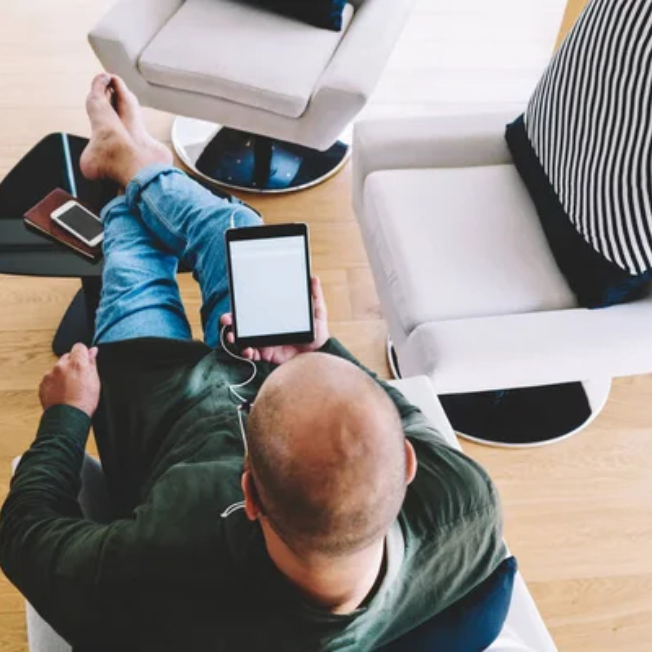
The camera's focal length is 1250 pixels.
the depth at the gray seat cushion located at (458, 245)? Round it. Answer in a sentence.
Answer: The gray seat cushion located at (458, 245) sits 2.9 m from the camera.
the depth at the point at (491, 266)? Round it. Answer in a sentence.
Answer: Seen from the camera, the point at (491, 266) lies at a depth of 2.8 m.
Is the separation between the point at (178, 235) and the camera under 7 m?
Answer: Yes.
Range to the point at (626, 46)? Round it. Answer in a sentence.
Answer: The distance from the camera to the point at (626, 46) is 2.7 m.
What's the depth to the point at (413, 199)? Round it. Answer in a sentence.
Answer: The camera is separated from the point at (413, 199) by 3.0 m.
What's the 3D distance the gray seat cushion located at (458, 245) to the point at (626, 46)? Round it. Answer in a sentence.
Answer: From the gray seat cushion located at (458, 245) to the point at (626, 46) it is 0.6 m.
